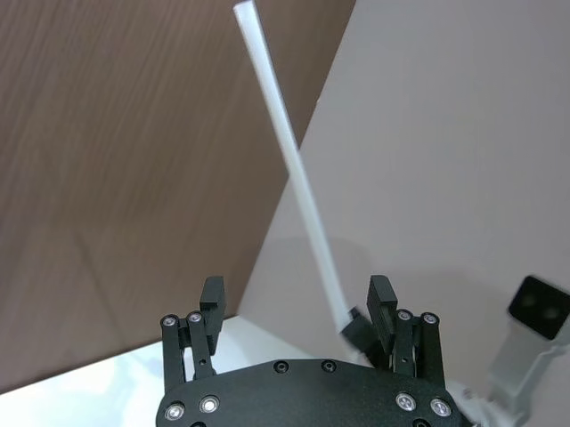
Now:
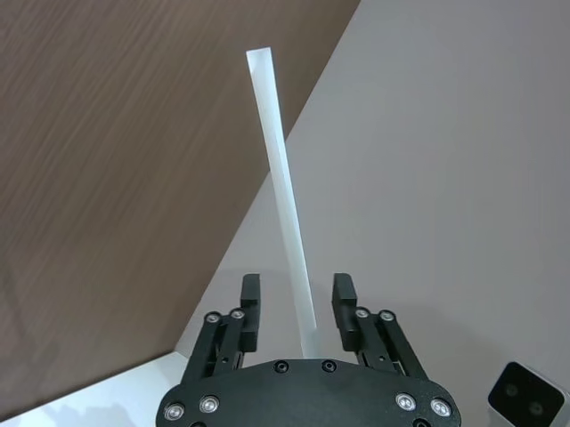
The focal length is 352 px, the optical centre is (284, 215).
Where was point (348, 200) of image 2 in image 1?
[400, 141]
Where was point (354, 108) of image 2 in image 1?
[392, 47]
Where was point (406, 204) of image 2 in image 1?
[459, 132]
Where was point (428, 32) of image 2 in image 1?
out of view
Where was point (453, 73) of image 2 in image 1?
out of view
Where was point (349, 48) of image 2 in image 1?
out of view
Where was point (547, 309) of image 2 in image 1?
out of view
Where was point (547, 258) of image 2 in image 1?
out of view
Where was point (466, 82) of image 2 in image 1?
out of view
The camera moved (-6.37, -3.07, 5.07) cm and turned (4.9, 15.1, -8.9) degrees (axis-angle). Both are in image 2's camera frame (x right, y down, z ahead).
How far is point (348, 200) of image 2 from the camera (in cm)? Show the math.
In image 1: (400, 141)
Lens distortion: small
Corrected for the turn = (400, 141) rotated by (-4.9, -15.1, 8.9) degrees = (310, 186)
Parallax in x = 310 - 348 = -38 px
Pixels from centre = 310 - 284 = 26 px
Depth = (focal length * move right - pixels from centre * move ahead) / parallax = (352 * (-6.37) - 26 * 5.07) / (-38) = (-2242.24 - 131.82) / (-38) = -2374.06 / (-38) = 62.5 cm
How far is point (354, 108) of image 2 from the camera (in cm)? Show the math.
In image 1: (392, 47)
Lens distortion: small
Corrected for the turn = (392, 47) rotated by (-4.9, -15.1, 8.9) degrees = (315, 100)
Parallax in x = 315 - 354 = -39 px
Pixels from centre = 315 - 284 = 31 px
Depth = (focal length * move right - pixels from centre * move ahead) / parallax = (352 * (-6.37) - 31 * 5.07) / (-39) = (-2242.24 - 157.17) / (-39) = -2399.41 / (-39) = 61.5 cm
